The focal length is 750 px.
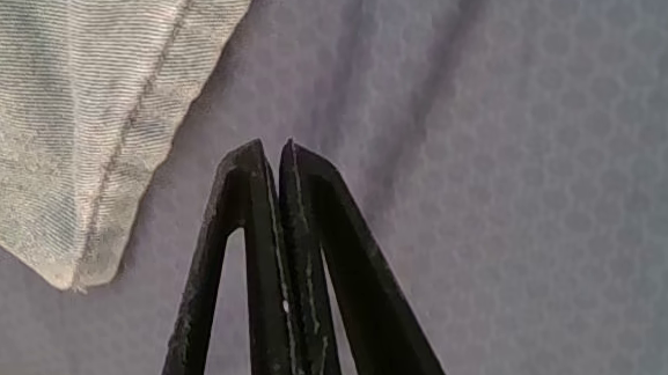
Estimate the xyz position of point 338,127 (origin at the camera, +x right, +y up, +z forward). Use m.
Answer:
(0.001, 0.017, 0.215)

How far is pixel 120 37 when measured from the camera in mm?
211

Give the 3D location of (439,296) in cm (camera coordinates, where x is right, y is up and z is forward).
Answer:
(3.0, -3.2, 22.7)

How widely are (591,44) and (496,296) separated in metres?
0.074

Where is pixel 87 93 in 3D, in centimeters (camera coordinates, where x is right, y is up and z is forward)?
(-7.5, 2.9, 22.0)

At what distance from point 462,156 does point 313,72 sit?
0.153 feet

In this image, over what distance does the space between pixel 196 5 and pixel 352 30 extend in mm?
44

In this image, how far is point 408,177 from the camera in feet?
0.709

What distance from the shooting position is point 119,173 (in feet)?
0.765

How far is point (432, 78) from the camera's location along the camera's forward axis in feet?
0.669

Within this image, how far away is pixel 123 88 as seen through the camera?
0.715 feet

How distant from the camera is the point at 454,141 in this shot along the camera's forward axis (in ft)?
0.686

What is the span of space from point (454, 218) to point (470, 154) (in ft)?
0.063

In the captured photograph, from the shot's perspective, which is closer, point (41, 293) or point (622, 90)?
point (622, 90)

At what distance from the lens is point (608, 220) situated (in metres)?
0.207

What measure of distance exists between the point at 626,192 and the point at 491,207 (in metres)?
0.033

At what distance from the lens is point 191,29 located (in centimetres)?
21.0

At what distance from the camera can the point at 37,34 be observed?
0.225 metres

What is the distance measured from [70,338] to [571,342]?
0.187 metres

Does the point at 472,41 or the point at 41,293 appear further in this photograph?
the point at 41,293
